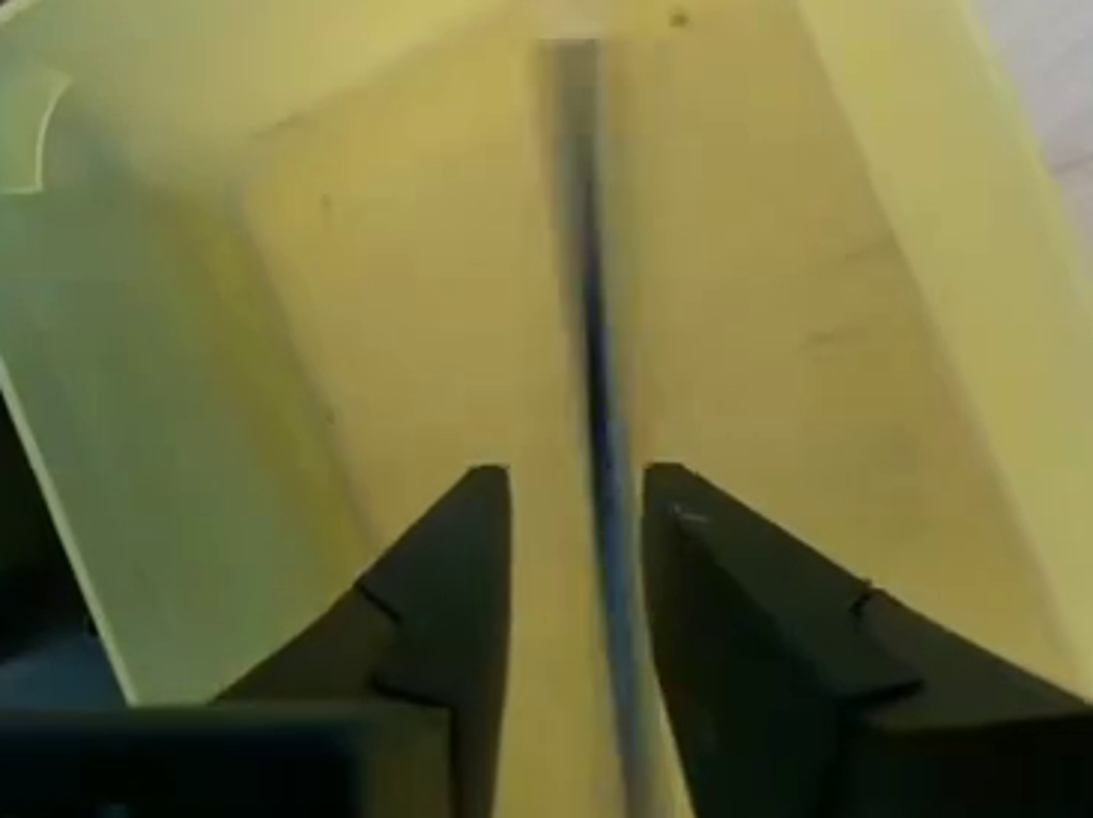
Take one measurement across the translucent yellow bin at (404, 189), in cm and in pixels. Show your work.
Physical span ≈ 16.2 cm
Opposite edges: (65, 540), (1036, 147)
Span in the image = √((1036 − 65)² + (540 − 147)²) = 1048 px
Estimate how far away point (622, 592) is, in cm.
9.0
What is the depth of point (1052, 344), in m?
0.157
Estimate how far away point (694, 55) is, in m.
0.169
